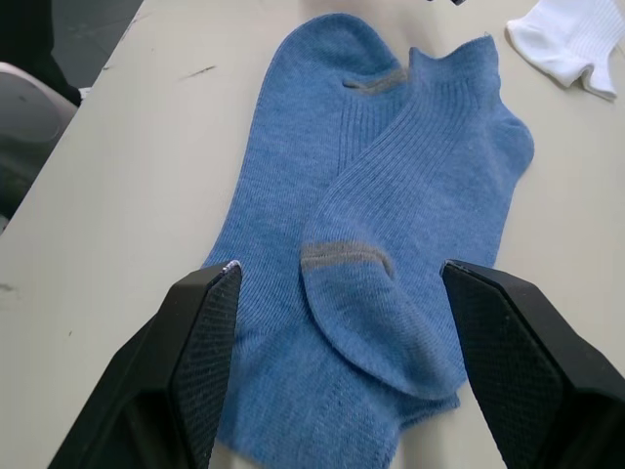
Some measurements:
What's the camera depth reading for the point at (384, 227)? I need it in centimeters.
15.8cm
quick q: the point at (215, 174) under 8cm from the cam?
no
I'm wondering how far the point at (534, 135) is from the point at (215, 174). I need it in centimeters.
20.1cm
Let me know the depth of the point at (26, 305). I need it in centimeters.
12.2cm
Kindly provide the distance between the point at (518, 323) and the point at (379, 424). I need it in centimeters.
6.4cm
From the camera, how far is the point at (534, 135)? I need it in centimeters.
23.8cm
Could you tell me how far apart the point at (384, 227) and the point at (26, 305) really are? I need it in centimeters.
13.0cm
